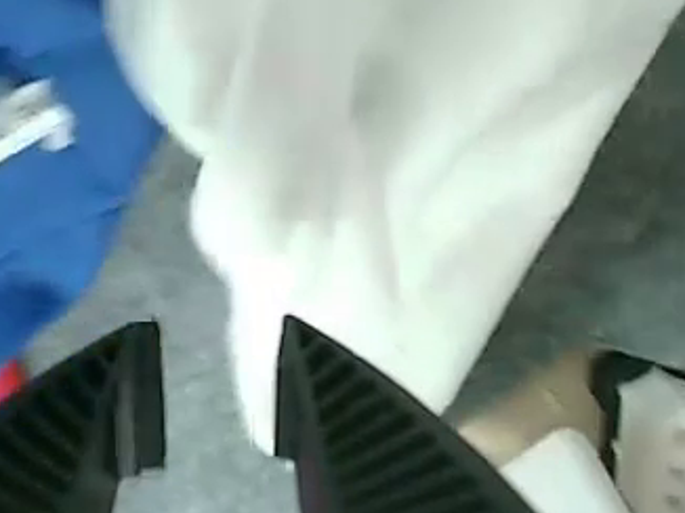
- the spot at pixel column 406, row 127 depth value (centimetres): 18.0
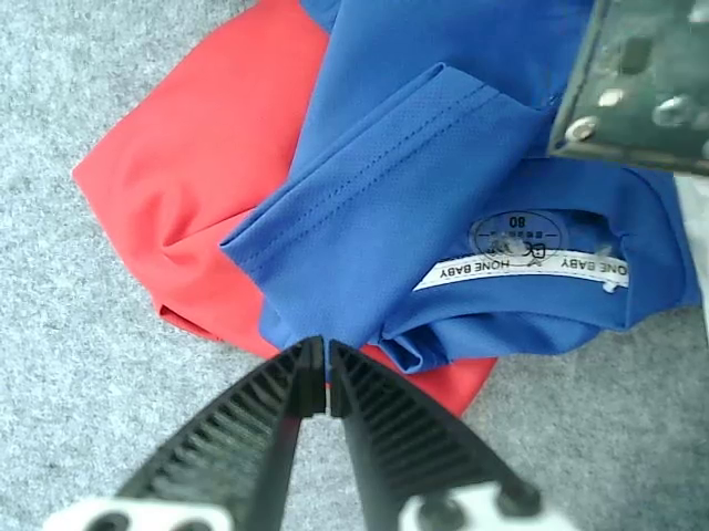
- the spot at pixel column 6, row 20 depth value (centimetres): 25.9
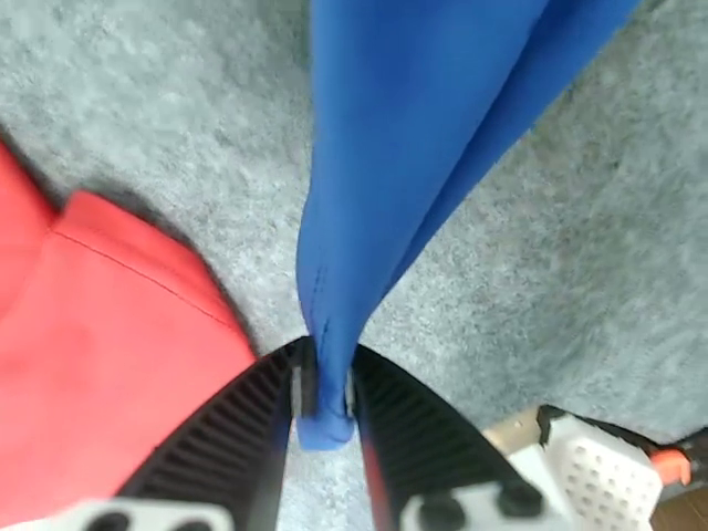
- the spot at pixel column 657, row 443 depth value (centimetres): 24.2
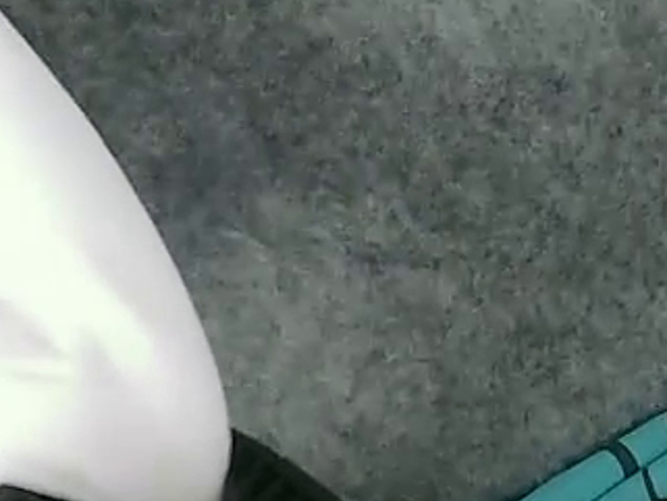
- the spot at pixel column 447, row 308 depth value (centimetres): 27.0
